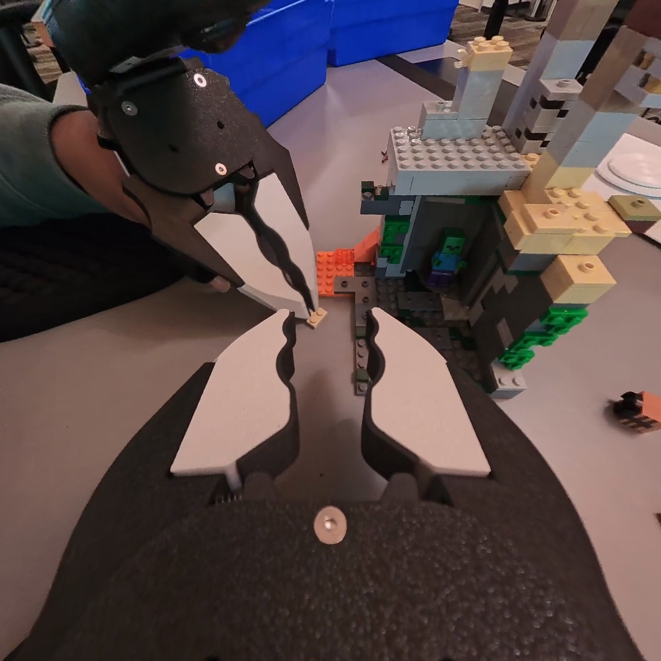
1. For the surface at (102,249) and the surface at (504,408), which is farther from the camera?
The surface at (102,249).
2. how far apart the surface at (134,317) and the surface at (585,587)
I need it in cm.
25.9 cm.
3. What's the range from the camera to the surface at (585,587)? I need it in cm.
4.6 cm.
